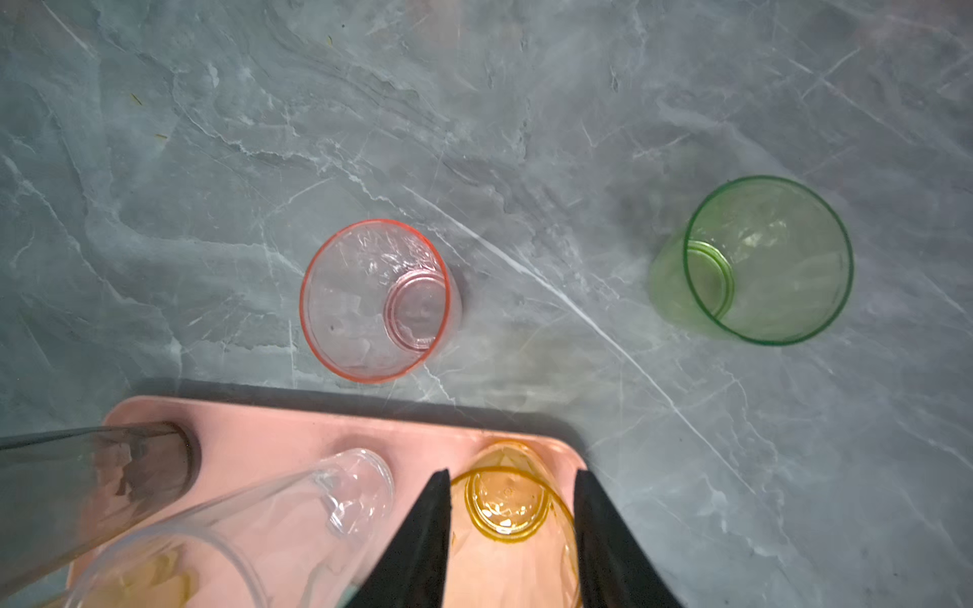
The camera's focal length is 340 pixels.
Which way is the salmon-pink tray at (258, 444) from the gripper, left or right?
A) right
B) left
=> B
From the fingertips, how far forward (along the gripper axis) is the salmon-pink tray?
A) 12.8 cm
B) 7.0 cm
C) 3.9 cm
D) 2.1 cm
=> A
